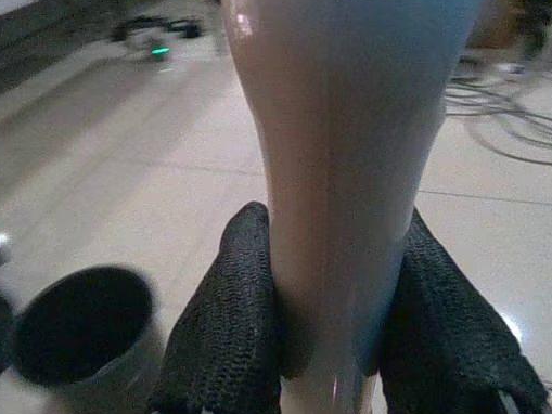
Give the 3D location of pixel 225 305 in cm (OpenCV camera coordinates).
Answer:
(-0.7, 1.3, 6.1)

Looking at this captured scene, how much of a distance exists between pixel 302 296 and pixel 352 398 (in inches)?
1.21

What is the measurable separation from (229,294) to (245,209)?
2.2cm

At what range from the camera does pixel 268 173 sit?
0.194 ft

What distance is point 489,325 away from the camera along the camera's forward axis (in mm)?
59

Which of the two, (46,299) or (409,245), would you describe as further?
(46,299)

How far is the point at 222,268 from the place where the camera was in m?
0.067

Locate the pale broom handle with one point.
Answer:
(342,150)

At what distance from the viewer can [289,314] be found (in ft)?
0.225

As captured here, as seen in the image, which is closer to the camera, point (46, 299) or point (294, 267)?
point (294, 267)

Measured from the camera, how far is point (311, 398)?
81 millimetres

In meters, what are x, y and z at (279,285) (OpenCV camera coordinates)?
(0.001, 0.012, 0.067)

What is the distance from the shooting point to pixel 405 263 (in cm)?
6.8

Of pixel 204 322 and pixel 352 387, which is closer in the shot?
pixel 204 322

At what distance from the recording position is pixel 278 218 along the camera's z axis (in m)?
0.061

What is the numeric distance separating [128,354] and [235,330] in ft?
2.128

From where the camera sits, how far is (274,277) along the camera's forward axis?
6.8 centimetres
